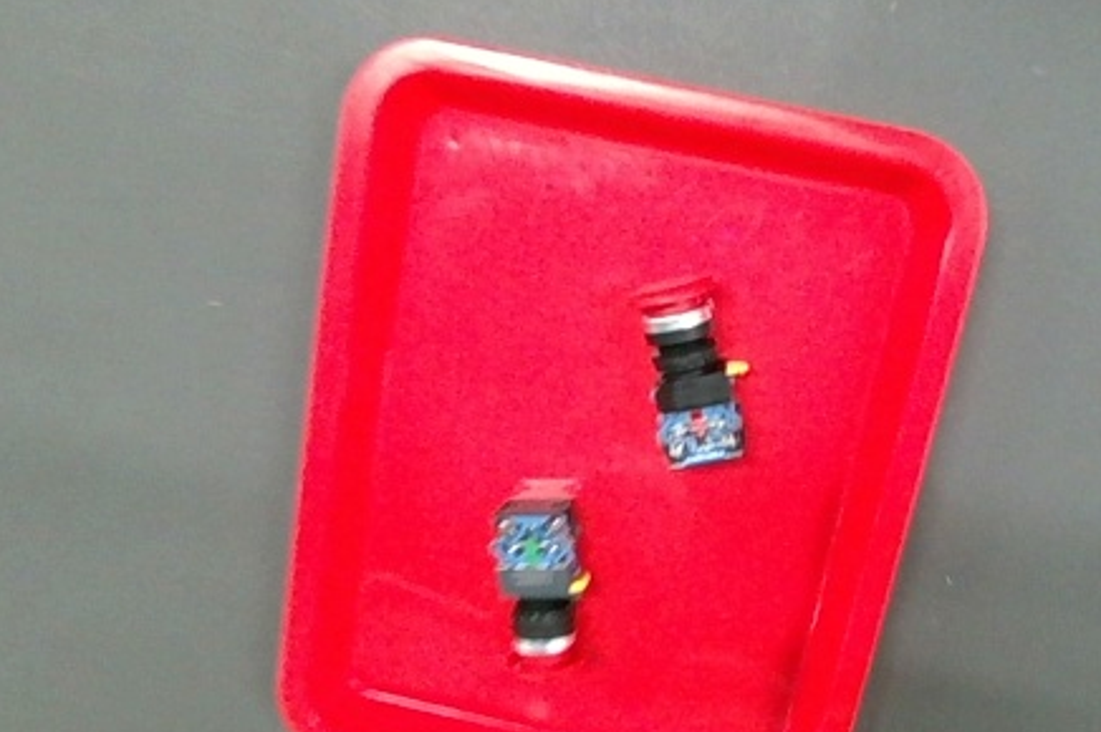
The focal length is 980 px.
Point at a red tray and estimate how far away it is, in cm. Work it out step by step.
Location: (516, 195)
Edges: (311, 391), (910, 509)
Size in pixels = √((910 − 311)² + (509 − 391)²) = 611 px
Real size ≈ 27.0 cm
Distance = focal length × real size / size in pixels = 980 × 27.0 / 611 = 43.3 cm
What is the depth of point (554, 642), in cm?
44.8
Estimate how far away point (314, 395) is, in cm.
43.6
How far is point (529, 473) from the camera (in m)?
0.458
